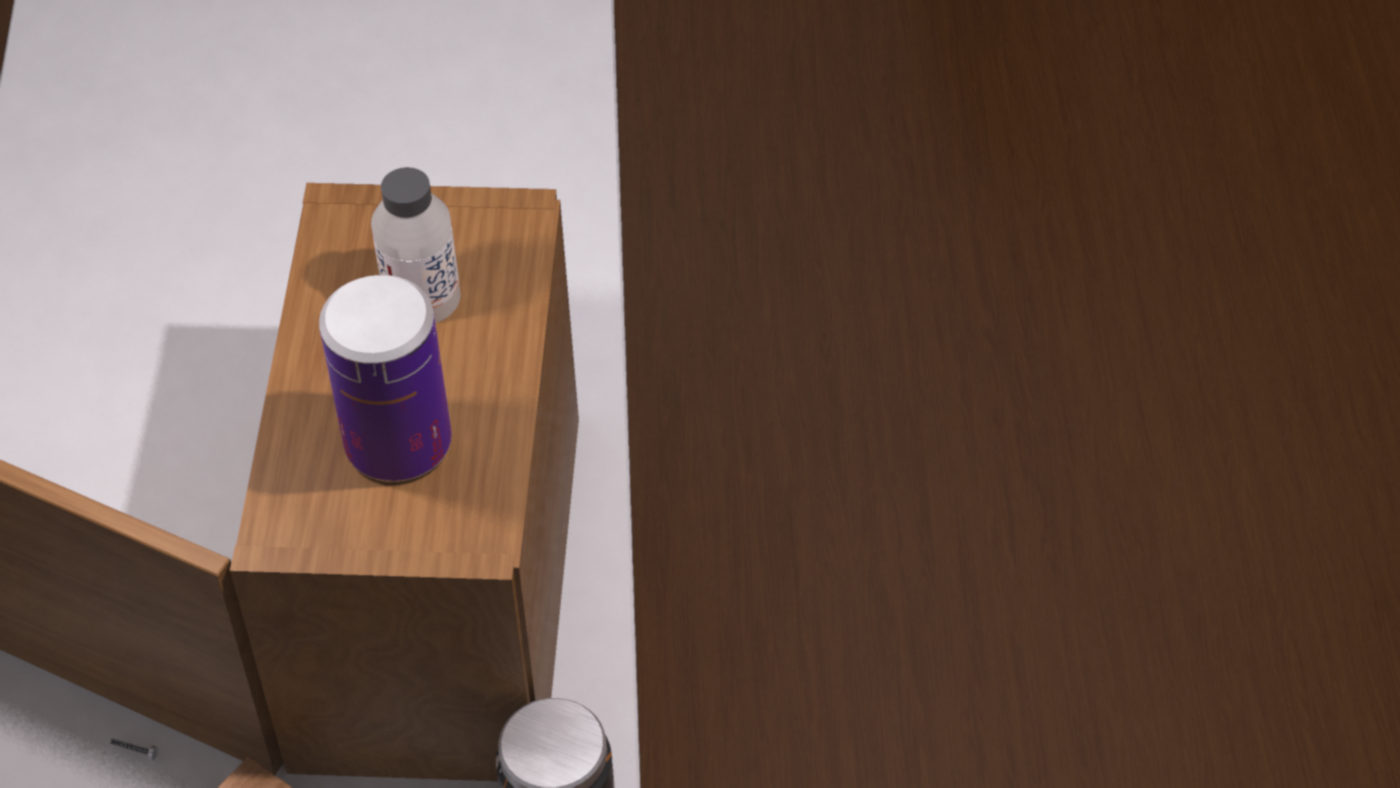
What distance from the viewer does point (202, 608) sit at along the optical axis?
5.115 ft

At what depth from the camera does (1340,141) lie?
3307 millimetres

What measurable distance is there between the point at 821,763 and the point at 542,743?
3.923 feet

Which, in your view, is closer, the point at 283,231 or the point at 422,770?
the point at 422,770

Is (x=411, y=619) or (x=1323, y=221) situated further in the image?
(x=1323, y=221)

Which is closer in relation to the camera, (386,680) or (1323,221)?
(386,680)

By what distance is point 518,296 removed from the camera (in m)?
1.646

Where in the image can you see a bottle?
(417, 238)

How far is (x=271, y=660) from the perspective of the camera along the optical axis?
1593mm

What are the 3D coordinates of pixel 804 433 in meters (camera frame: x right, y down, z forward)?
(0.123, 0.047, 3.026)

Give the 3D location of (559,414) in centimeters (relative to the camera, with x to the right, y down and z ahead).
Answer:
(-9.5, 1.4, 173.5)

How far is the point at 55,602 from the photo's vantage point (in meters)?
1.658

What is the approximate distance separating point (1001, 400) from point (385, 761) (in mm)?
1499

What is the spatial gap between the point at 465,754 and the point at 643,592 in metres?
1.222

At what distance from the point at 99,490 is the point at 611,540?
373 millimetres

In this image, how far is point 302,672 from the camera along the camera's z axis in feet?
5.256

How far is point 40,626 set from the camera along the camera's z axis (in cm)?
169.9

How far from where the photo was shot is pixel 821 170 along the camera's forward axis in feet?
10.793
